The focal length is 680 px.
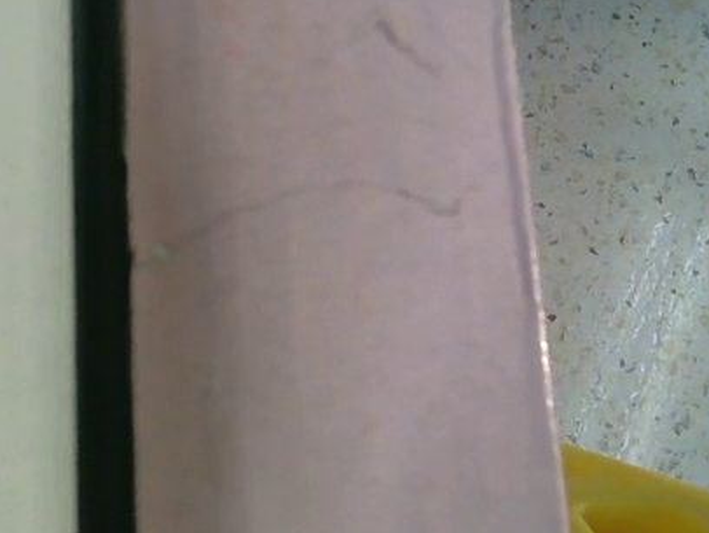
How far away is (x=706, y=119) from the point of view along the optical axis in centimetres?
19.7

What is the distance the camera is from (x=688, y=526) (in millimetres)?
70

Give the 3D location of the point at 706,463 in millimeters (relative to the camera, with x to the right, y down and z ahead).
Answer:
(93, 52, 186)

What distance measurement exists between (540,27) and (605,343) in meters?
0.092

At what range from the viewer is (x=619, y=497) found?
73mm

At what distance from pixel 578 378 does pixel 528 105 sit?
0.076 meters

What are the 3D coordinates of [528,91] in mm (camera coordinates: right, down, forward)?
(50, -50, 193)

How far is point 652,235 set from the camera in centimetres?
19.2

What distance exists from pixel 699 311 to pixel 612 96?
65 mm

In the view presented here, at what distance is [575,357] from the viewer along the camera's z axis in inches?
7.33

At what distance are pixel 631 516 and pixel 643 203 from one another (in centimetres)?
13.8

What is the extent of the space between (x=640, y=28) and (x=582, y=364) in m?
0.100

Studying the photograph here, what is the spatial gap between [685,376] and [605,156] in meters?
0.064

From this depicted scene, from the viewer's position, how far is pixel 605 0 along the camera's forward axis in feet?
0.649

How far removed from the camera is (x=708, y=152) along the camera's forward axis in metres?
0.196

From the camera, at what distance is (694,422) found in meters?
0.187

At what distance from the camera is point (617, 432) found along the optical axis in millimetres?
185

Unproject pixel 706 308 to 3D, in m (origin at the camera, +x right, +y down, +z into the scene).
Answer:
(0.097, 0.011, 0.191)
